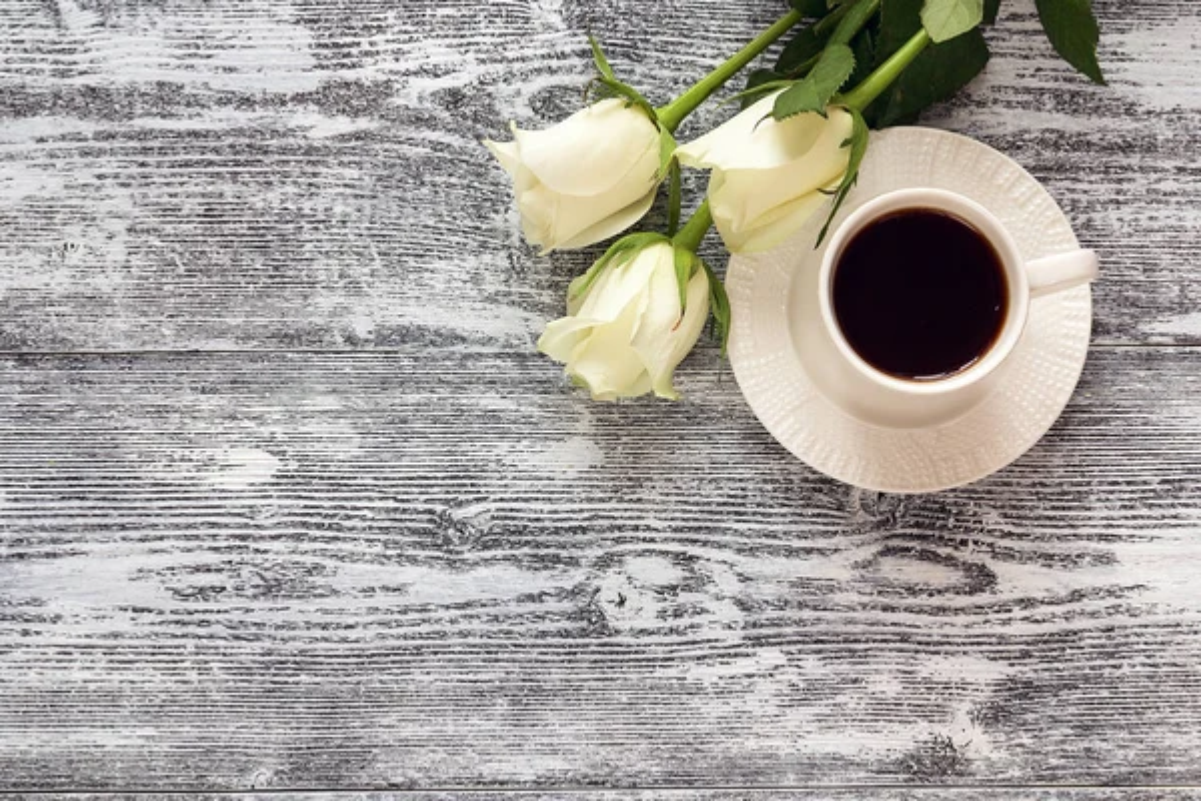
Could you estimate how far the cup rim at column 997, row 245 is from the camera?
71.3 centimeters
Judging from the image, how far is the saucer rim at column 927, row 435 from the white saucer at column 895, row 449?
1.4 centimeters
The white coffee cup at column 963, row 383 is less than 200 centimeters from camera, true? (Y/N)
Y
